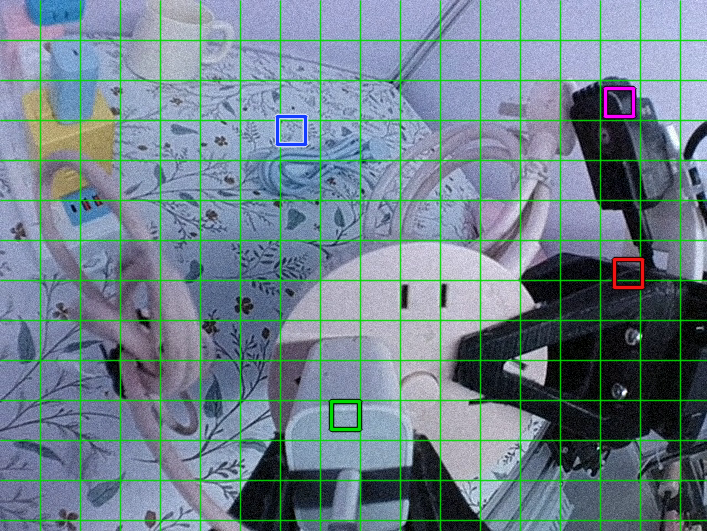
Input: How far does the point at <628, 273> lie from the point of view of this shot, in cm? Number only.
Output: 11.6
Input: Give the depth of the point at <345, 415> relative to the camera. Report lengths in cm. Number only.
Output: 7.1
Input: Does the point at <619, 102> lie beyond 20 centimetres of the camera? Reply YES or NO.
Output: NO
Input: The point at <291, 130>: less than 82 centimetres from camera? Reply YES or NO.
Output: YES
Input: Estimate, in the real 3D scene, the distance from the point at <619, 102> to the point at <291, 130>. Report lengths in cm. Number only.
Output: 42.3
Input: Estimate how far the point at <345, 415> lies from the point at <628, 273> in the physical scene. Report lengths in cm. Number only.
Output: 11.8
